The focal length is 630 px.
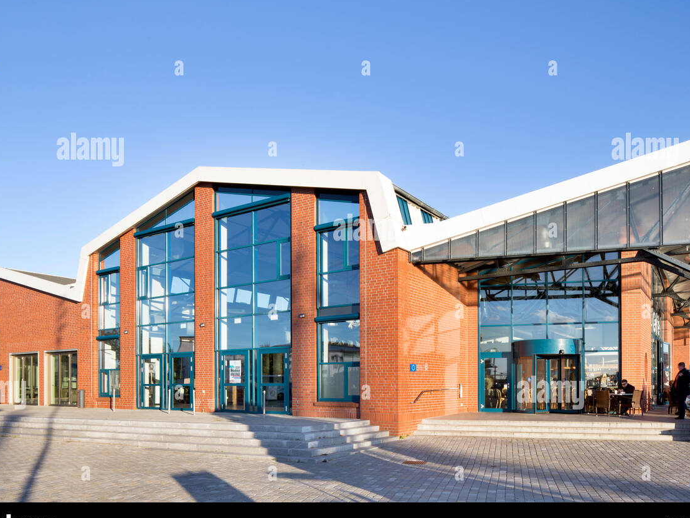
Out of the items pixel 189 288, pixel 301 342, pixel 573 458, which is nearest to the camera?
pixel 573 458

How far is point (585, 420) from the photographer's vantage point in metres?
17.1

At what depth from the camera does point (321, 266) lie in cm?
1872

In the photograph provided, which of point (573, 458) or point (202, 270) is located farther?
point (202, 270)

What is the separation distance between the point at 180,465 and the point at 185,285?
10611 mm

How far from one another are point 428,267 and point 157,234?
10.8 meters

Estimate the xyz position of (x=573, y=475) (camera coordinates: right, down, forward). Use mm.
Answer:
(3958, 3748, 10849)

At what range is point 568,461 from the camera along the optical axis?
12.4 metres

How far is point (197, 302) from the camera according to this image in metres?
21.7

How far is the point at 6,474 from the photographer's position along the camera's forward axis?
12.2 metres

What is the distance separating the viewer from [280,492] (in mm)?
9683

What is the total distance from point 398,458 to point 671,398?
11.8 m

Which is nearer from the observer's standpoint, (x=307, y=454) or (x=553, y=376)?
(x=307, y=454)

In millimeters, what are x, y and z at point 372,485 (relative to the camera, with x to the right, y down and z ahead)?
(438, 3651, 10212)

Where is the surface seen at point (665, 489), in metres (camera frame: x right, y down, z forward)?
(4.86, 3.49, 9.43)

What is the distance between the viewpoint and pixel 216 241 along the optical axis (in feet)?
70.5

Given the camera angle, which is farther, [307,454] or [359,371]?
[359,371]

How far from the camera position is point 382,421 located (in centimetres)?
1670

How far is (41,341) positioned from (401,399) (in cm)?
1876

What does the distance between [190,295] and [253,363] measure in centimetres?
398

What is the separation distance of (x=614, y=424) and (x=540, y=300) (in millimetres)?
5853

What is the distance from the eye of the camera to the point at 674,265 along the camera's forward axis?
15.3 m

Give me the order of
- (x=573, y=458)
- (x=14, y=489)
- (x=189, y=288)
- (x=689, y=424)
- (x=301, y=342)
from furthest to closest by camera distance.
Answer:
(x=189, y=288)
(x=301, y=342)
(x=689, y=424)
(x=573, y=458)
(x=14, y=489)
